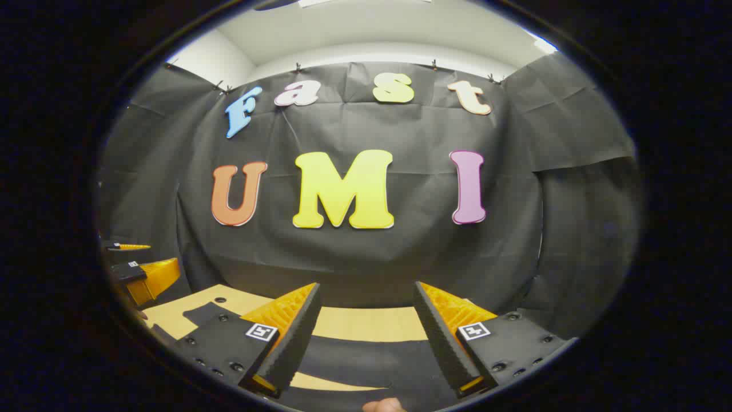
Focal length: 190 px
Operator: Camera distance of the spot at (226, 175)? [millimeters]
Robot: It's 549 millimeters away.
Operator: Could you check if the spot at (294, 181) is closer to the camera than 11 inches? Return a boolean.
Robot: false
